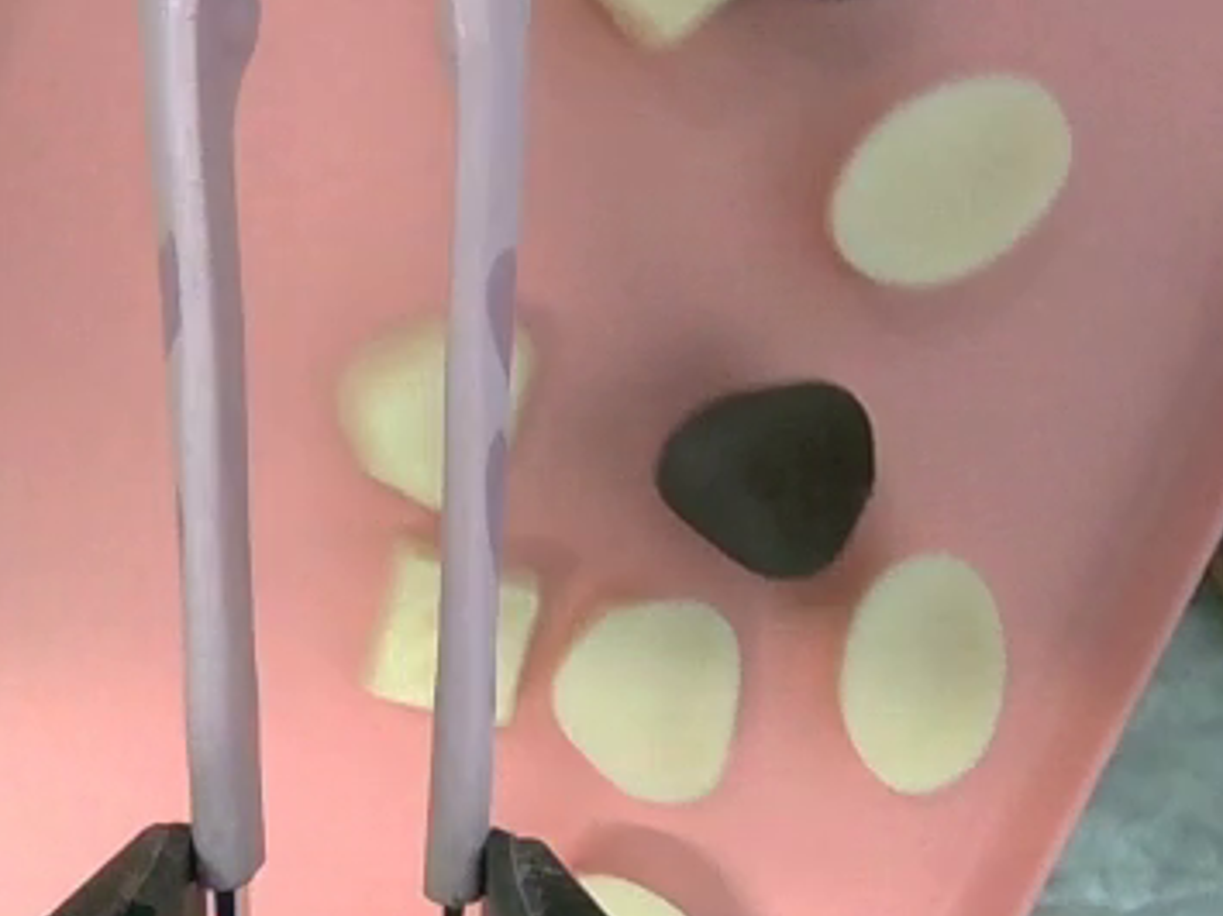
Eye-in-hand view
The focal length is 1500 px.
Comparing how far the tweezers at (204,549) and the chocolate at (773,476) are from the camera, the nearer is the tweezers.
The breadth of the chocolate at (773,476) is about 1.3 inches.
The straight-line distance between the chocolate at (773,476) and the tweezers at (204,549) is 4.8 inches.
